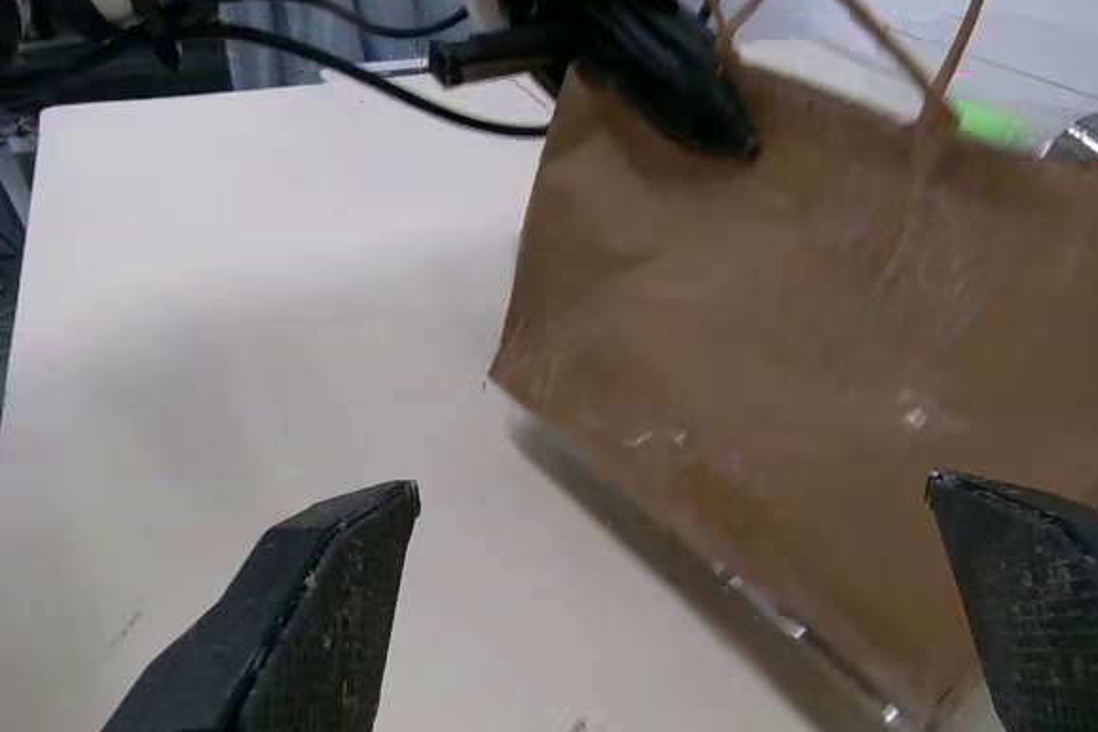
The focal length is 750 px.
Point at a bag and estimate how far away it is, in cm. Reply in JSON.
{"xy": [793, 330], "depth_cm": 22.0}
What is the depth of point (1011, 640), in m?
0.083
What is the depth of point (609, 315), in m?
0.259
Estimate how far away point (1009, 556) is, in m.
0.084
